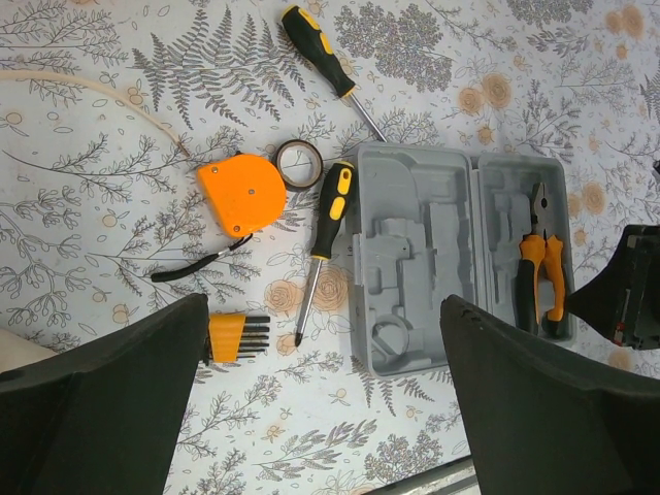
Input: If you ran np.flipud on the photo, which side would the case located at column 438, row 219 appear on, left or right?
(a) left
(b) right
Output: b
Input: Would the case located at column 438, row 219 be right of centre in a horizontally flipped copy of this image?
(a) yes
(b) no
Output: b
